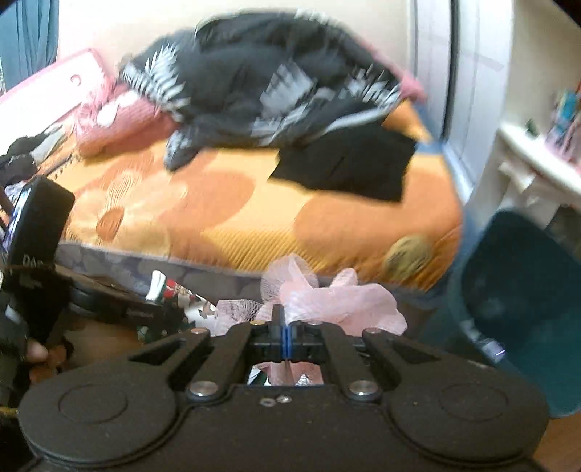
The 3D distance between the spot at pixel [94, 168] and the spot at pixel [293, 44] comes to 25.1 inches.
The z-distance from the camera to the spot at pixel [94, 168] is 25.0 inches.
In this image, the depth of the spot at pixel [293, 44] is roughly 17.8 inches.
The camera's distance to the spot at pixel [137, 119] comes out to 22.4 inches.
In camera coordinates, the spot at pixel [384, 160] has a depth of 15.4 inches.
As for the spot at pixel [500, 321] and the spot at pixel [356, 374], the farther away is the spot at pixel [500, 321].
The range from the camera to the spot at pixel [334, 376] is 2.6 inches.
